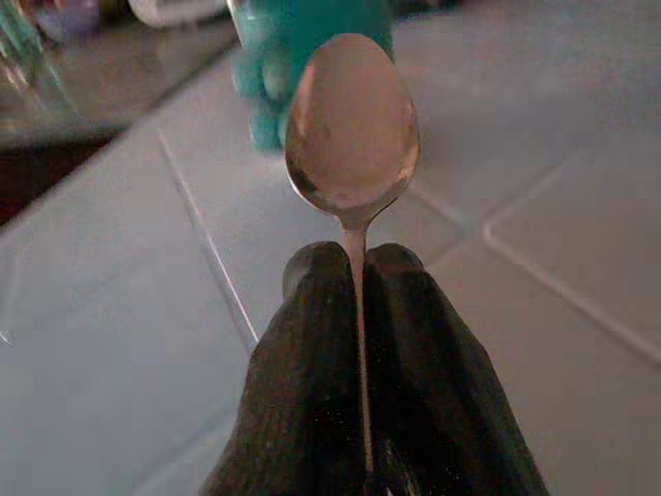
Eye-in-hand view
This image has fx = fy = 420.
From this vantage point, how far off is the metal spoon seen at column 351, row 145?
Approximately 11.7 cm.

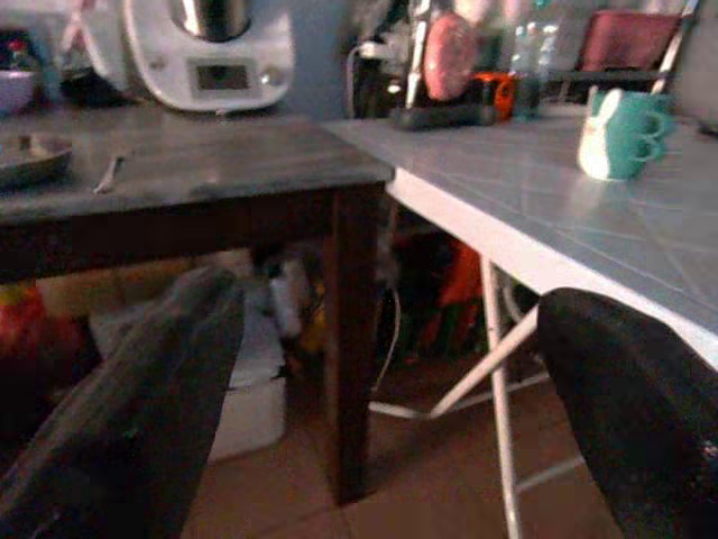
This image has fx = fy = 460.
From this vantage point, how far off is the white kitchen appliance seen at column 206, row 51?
Approximately 81.4 cm.

